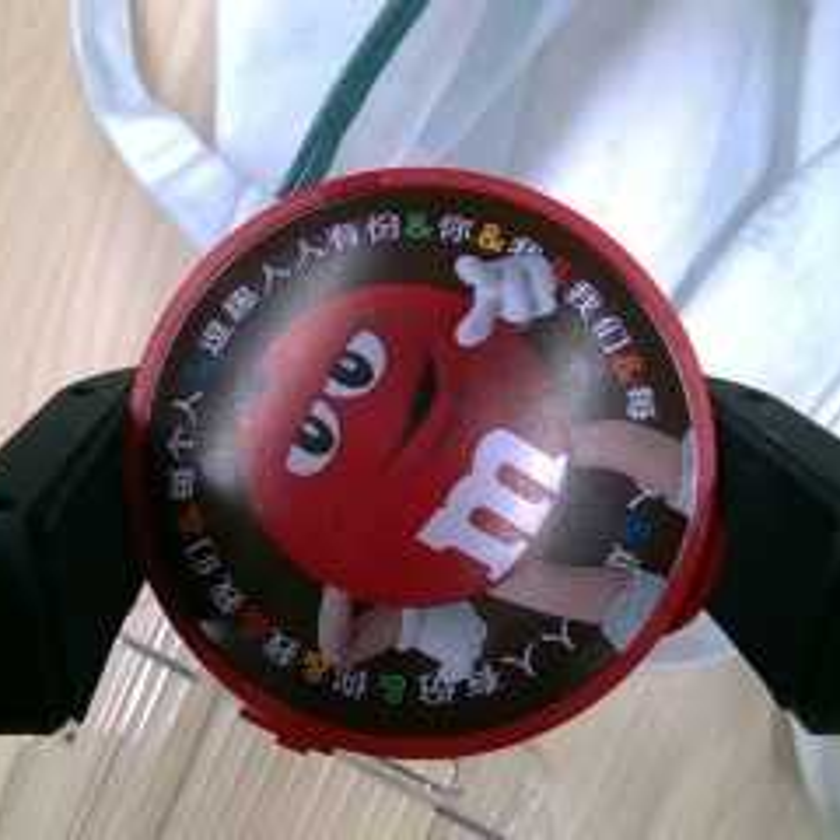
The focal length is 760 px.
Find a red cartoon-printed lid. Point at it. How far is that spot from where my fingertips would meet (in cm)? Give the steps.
Where the fingertips would meet: at (428, 433), depth ≈ 11.2 cm
Red cartoon-printed lid: at (425, 456), depth ≈ 7.7 cm
Ahead = object depth - fingertip depth = 7.7 - 11.2 = -3.5 cm
Right of the fingertips ≈ -0.3 cm
Down from the fingertips ≈ 0.2 cm
Straight-line distance = sqrt(ahead^2 + right^2 + down^2) = sqrt((-3.5)^2 + (-0.3)^2 + 0.2^2) = 3.5 cm
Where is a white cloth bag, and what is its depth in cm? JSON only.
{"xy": [831, 152], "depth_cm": 23.7}
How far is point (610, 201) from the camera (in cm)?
26.6
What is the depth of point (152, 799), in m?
0.30
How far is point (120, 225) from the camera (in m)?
0.30
